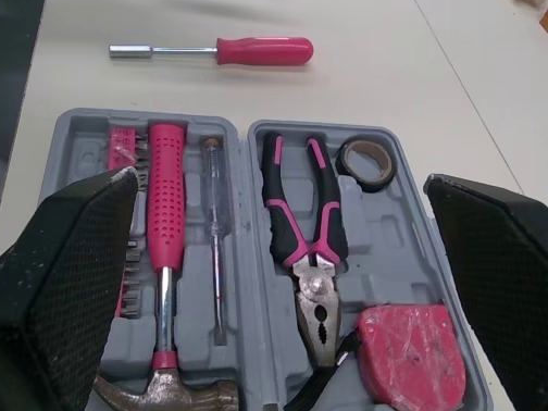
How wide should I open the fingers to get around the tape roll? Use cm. The physical width of the tape roll comes out to 4.2 cm.
